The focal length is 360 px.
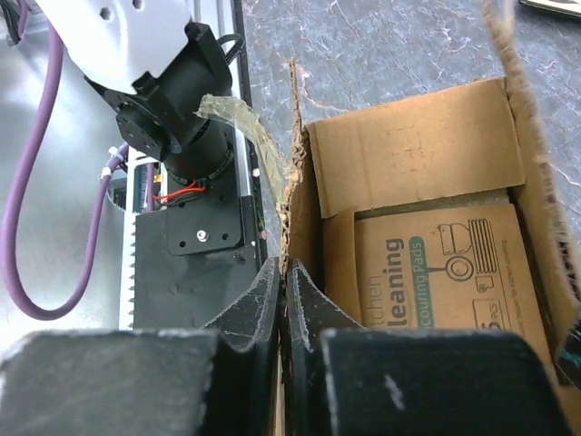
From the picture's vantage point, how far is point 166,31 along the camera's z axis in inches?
7.98

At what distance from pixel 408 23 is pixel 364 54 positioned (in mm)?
68

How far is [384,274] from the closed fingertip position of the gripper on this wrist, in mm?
53

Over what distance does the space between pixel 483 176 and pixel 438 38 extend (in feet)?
0.95

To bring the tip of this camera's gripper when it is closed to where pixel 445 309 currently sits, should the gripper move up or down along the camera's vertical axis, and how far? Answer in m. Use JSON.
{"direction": "down", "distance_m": 0.020}

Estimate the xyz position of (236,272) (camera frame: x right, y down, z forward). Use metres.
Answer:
(-0.047, 0.048, 0.316)

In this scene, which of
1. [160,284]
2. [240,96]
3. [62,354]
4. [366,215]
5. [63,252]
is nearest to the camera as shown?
[62,354]

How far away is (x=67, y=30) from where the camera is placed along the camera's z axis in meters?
0.19

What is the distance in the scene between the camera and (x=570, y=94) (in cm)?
34.3

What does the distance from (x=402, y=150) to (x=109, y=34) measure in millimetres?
164

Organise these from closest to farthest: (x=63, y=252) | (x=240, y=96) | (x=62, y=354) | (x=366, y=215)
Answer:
1. (x=62, y=354)
2. (x=366, y=215)
3. (x=63, y=252)
4. (x=240, y=96)

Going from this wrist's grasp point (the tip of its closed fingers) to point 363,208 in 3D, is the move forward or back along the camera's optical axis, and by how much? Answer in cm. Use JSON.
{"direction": "forward", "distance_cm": 3.1}

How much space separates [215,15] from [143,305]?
0.36m

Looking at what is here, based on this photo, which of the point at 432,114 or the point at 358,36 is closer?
the point at 432,114

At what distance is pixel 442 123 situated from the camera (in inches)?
7.29

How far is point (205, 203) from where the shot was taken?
1.108 ft

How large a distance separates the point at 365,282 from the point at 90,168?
33.9 centimetres

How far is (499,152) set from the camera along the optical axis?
0.580 ft

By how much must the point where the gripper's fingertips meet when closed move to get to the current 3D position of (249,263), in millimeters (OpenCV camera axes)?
(-34, 20, 169)

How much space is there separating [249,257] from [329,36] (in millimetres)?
277

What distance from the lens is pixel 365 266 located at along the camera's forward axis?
0.572ft

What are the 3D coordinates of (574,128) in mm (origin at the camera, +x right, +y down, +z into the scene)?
(268, -85, 329)

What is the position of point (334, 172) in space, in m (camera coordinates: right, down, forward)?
(0.024, -0.025, 0.187)

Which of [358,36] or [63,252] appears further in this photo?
[358,36]

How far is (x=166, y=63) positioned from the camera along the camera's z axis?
0.21 metres

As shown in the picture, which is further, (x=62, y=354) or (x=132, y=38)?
(x=132, y=38)

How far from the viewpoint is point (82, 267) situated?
337 mm
